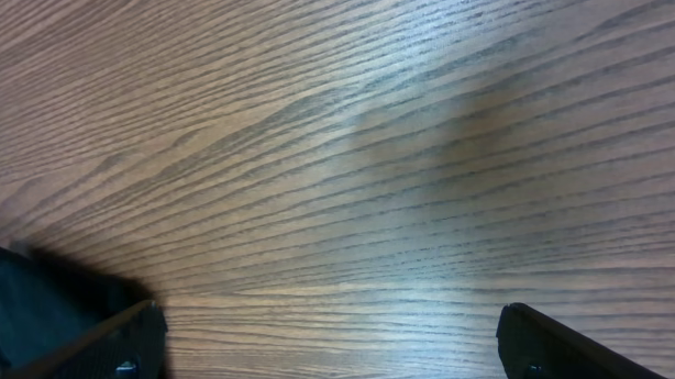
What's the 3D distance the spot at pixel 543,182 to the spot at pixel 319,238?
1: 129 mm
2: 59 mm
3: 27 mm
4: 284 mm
1
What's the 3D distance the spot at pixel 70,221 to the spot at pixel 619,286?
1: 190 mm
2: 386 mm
2
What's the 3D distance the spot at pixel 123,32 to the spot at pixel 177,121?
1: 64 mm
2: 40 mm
1
